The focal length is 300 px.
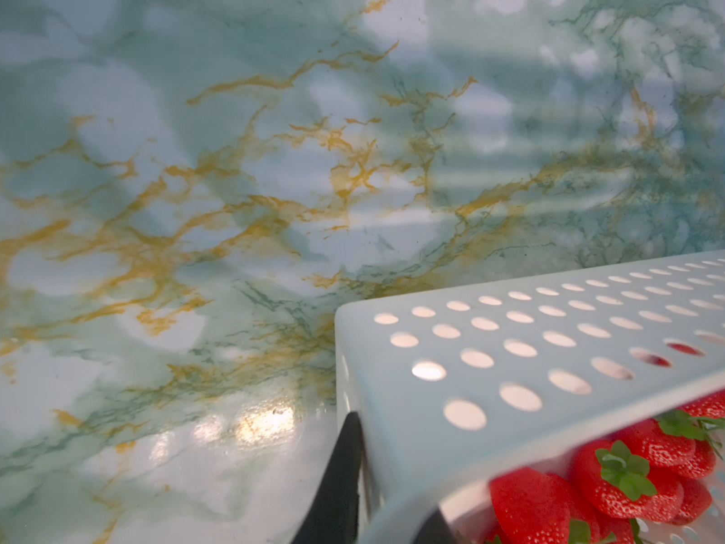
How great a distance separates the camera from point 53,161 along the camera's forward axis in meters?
0.09

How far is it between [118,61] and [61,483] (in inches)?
5.51

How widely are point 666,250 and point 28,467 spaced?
1.158ft

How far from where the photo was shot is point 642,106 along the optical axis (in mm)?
171

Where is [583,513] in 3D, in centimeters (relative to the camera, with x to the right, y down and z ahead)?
(13.8, 14.1, 19.5)

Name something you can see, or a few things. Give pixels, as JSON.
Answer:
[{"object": "basket wall", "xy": [530, 338]}]

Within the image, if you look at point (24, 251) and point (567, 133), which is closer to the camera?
point (24, 251)

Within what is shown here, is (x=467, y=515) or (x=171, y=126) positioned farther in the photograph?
(x=467, y=515)

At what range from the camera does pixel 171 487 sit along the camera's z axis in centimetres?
13.1

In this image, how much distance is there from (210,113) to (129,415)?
0.358 ft

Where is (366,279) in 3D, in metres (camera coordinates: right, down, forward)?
(0.002, 0.003, 0.137)

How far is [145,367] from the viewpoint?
0.12 meters

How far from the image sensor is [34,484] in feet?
0.38

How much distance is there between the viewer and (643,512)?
0.19 m

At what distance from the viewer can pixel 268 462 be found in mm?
144

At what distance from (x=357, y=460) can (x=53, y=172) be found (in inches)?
4.69

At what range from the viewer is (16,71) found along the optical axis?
0.09 m

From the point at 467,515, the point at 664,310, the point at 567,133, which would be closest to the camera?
the point at 664,310
